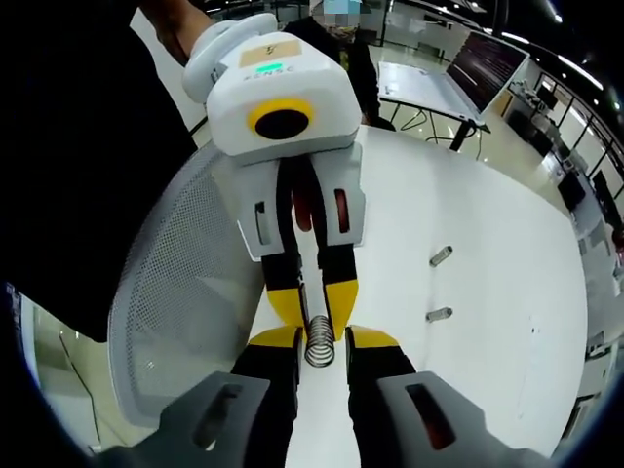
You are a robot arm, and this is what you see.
In camera coordinates, the spot at pixel [321, 177] has a depth of 12.0 centimeters.
The distance from the camera to the spot at pixel [325, 394] exceeds that to the spot at pixel [202, 90] by 15.5 centimeters.
From where the picture was taken, the spot at pixel [443, 253] is about 27.6 centimeters away.
Measured from the camera, the spot at pixel [202, 222] sits behind the spot at pixel [331, 213] by 13.6 centimeters.
The camera sees the spot at pixel [457, 167] at a depth of 44.2 centimeters.
The direct distance between the spot at pixel [202, 90] and the spot at pixel [325, 394] works out to 33.6 centimeters.
The real-world distance between the spot at pixel [202, 222] and the spot at pixel [443, 253] is approximately 35.8 centimeters.
